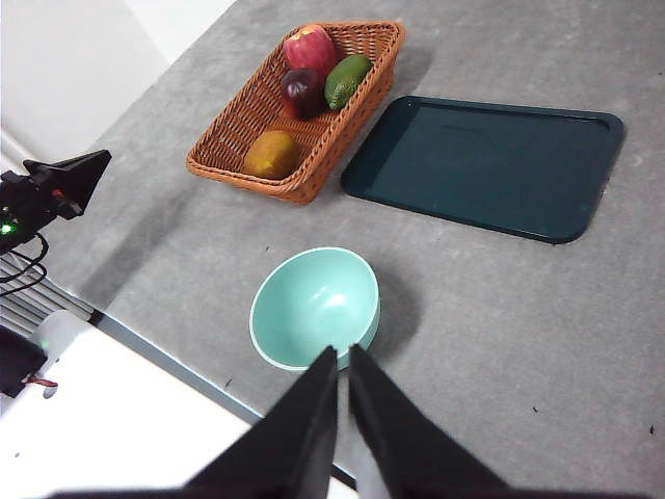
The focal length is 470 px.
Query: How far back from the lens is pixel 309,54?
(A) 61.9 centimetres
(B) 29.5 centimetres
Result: (A)
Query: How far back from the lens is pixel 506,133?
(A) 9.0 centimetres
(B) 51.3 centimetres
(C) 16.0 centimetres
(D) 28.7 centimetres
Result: (B)
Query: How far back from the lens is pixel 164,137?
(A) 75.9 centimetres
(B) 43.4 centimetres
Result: (A)
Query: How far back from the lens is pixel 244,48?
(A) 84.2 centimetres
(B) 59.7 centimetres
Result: (A)
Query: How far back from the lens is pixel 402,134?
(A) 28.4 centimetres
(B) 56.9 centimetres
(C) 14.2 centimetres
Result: (B)
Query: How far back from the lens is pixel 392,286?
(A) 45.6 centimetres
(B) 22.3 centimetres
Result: (A)
